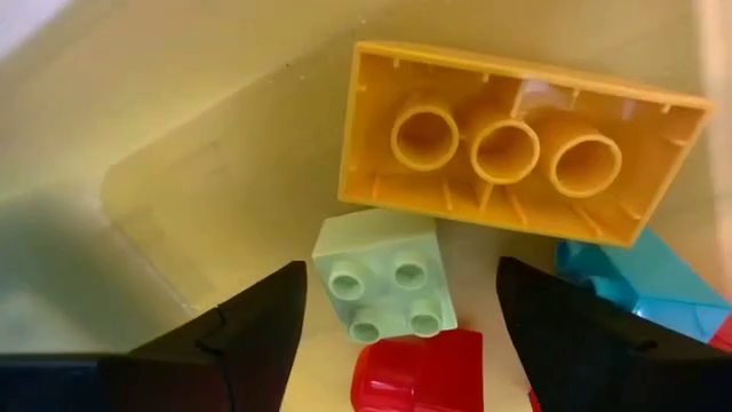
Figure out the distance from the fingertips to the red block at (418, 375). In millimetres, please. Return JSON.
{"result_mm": 33}
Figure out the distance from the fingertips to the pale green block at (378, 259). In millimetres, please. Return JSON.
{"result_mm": 19}
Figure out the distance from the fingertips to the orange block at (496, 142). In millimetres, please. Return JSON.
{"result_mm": 49}
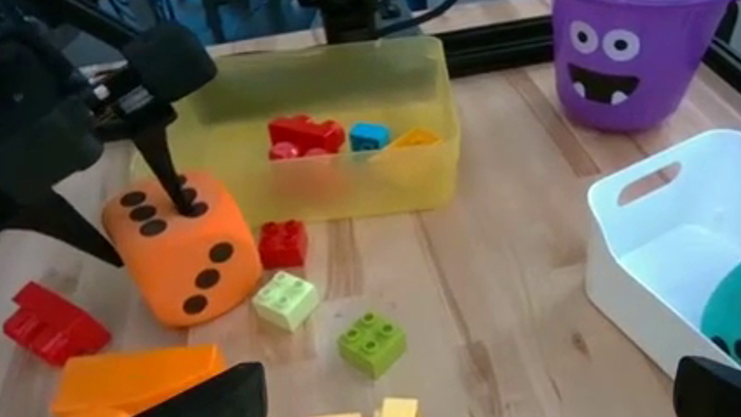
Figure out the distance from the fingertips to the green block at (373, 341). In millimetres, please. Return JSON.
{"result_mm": 257}
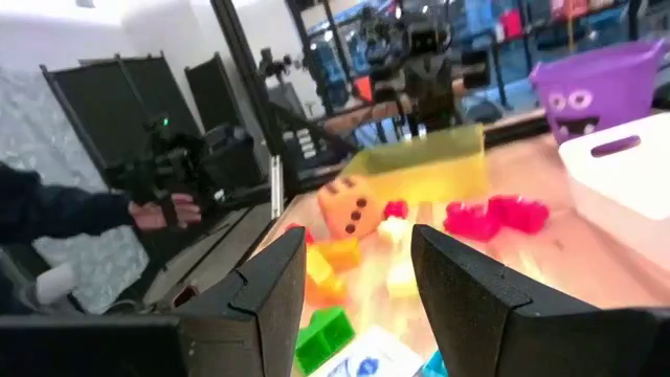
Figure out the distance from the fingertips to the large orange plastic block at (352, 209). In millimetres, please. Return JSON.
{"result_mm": 399}
